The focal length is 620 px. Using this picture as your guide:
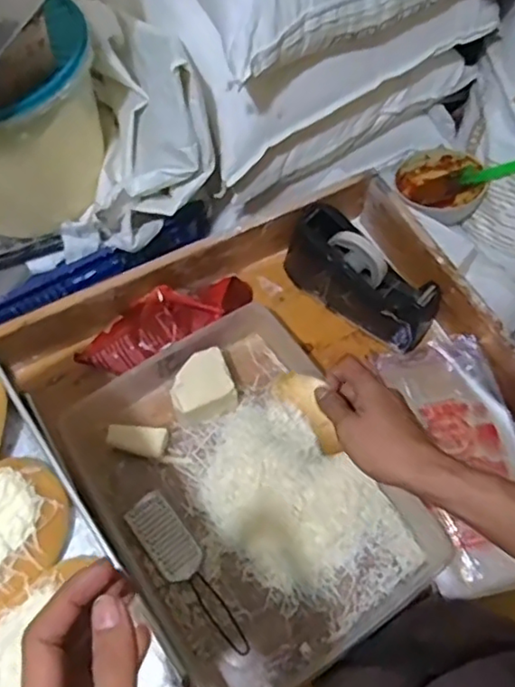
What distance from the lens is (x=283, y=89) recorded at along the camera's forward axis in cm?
79.4

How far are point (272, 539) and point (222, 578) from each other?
0.068 meters

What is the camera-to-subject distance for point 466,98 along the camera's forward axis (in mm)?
1061

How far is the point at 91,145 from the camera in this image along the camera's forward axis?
2.886ft

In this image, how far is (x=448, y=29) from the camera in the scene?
84.8cm

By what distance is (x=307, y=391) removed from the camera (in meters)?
0.606

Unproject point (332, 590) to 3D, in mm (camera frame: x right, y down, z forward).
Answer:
(79, 262, 681)

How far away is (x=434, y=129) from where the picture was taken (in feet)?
3.491

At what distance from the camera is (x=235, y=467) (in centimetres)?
73.1

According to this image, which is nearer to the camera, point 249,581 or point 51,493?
point 51,493

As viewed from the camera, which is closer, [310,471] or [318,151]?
[310,471]

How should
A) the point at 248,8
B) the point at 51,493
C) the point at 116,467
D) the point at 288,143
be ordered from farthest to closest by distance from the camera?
the point at 288,143 > the point at 116,467 > the point at 248,8 > the point at 51,493

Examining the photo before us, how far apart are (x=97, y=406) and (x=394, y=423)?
1.156 feet

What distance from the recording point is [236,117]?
2.652 ft

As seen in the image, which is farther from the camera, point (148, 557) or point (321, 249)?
point (321, 249)

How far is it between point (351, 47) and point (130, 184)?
33.8 cm

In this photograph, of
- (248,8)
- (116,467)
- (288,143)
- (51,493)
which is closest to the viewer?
(51,493)

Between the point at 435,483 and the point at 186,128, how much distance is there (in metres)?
0.515

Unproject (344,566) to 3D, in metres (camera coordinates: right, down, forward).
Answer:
(0.093, 0.238, 0.687)

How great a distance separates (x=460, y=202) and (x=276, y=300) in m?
0.415

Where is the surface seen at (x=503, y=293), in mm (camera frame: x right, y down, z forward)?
(404, -84, 1031)

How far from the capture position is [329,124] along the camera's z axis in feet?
2.950

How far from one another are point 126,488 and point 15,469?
253 mm
